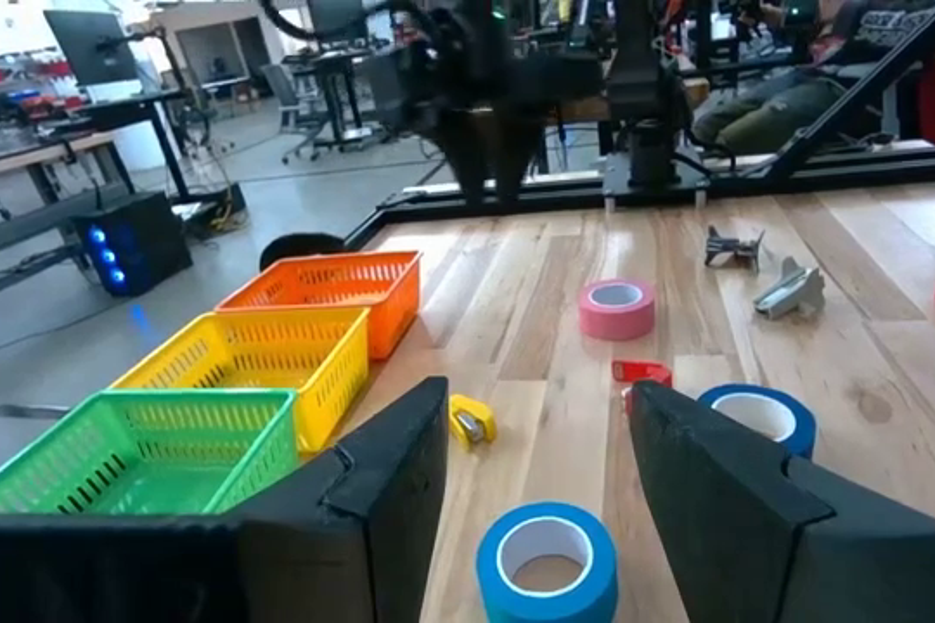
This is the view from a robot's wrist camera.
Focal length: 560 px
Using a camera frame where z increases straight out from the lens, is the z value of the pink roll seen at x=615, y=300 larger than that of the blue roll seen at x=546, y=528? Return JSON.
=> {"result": "yes"}
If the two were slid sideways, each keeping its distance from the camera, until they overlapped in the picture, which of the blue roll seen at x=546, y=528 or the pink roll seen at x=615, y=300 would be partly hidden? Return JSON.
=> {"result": "the pink roll"}
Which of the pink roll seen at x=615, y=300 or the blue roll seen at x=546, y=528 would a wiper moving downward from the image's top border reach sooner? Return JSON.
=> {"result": "the pink roll"}
